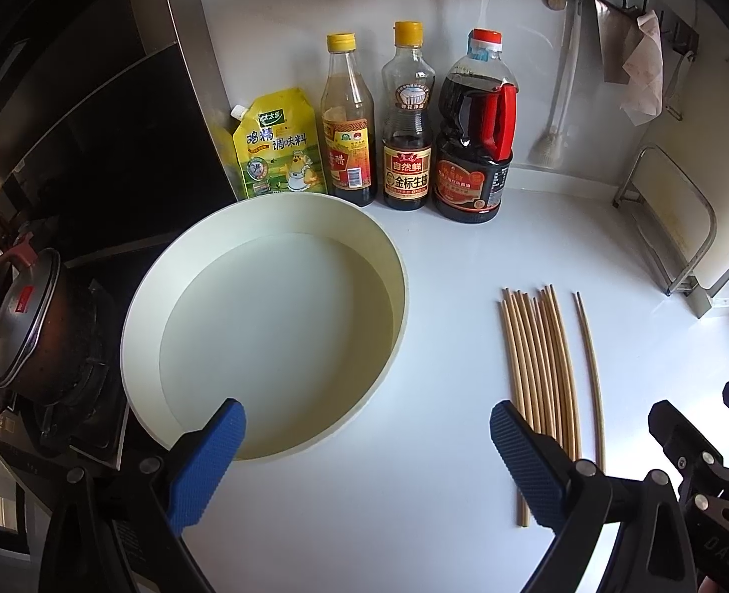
The spot at pixel (174, 363) lies at roughly 277 mm from the camera.
In camera coordinates, the spot at pixel (269, 132) has a depth of 379 mm.
Of the pair the spot at pixel (396, 509) and the spot at pixel (539, 283), the one farther out is the spot at pixel (539, 283).
The z-distance from the camera to the spot at pixel (437, 102) is 318 mm.
A string stretched from the spot at pixel (539, 283) to the spot at pixel (269, 132) would measure 416 mm.
The spot at pixel (383, 145) lies at roughly 361 mm from the camera.
The z-distance from the camera to the spot at pixel (306, 83) is 333 mm.
